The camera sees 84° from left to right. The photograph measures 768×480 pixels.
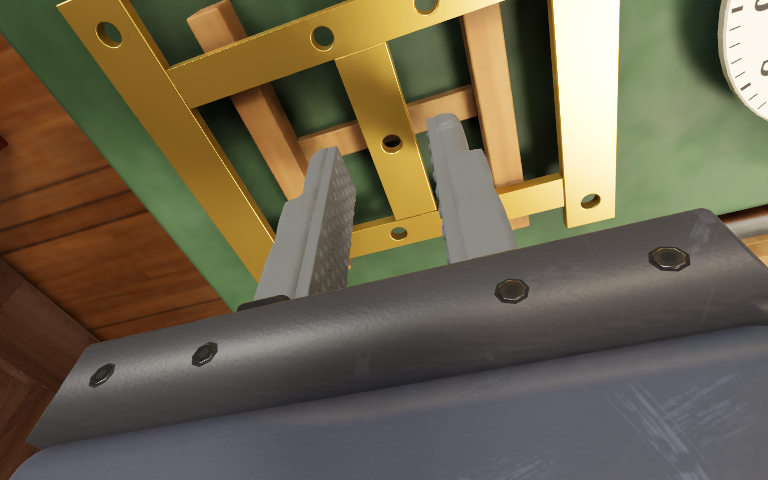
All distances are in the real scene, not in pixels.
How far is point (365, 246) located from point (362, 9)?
96mm

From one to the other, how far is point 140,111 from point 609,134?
0.556ft

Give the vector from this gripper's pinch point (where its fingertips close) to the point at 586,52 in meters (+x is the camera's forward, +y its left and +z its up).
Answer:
(-0.014, -0.064, 0.031)

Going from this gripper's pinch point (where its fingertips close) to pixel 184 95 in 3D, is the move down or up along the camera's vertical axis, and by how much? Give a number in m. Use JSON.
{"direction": "up", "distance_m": 0.020}

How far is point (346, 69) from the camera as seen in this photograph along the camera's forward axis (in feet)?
0.468

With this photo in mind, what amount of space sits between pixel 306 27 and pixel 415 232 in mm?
91

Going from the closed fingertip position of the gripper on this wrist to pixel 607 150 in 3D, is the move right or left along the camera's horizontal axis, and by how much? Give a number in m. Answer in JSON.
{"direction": "right", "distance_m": 0.082}

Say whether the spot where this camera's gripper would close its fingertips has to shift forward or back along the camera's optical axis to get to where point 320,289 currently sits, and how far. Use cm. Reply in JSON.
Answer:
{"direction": "back", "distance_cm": 5.0}

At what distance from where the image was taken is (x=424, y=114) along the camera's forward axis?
0.548ft

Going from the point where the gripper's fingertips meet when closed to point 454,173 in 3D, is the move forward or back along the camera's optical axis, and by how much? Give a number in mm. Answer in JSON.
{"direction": "back", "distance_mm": 42}

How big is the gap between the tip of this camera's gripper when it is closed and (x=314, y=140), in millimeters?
38

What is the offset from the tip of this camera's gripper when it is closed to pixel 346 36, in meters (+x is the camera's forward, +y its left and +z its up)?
(-0.017, 0.014, 0.035)

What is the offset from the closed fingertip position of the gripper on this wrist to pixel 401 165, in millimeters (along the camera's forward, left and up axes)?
(13, -5, -1)

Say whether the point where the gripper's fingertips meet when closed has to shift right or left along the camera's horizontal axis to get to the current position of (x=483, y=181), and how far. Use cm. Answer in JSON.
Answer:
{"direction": "right", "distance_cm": 2.3}

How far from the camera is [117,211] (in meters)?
1.191

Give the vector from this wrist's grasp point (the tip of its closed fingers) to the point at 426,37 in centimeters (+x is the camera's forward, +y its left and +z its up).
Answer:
(0.1, -1.3, 4.3)

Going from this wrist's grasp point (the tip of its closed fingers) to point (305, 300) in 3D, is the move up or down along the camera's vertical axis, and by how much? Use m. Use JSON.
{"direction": "down", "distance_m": 0.040}

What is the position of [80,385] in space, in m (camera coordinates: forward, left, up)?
(0.075, 0.053, -0.025)

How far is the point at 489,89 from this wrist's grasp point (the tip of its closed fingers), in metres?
0.043

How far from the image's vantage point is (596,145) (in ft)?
0.525
